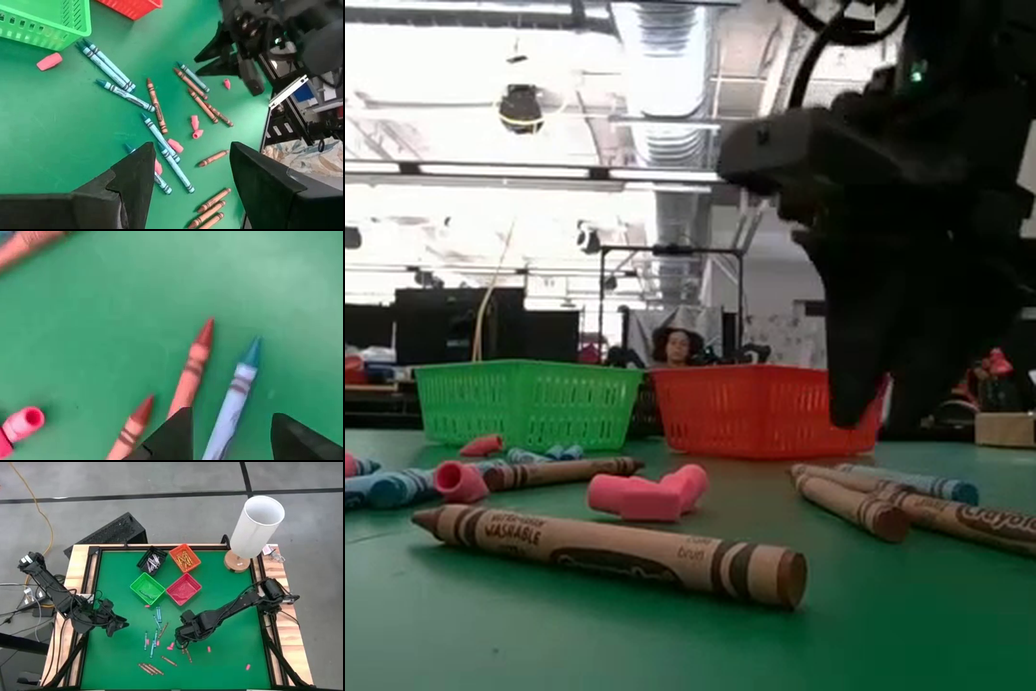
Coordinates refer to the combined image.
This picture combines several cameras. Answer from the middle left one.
Gripper-to-brown crayon @ 193,369 alignment offset, please.
Answer:
0.019 m left; 0.014 m up.
Move the end effector until it points at the blue crayon @ 222,428 — how far in each direction, sideways and vertical?
Answer:
0.006 m left; 0.010 m down.
fingertips to the brown crayon @ 193,369, forward component along the tool axis only?
[A] 0.011 m
[B] 0.006 m
[C] 0.022 m
Answer:
[C]
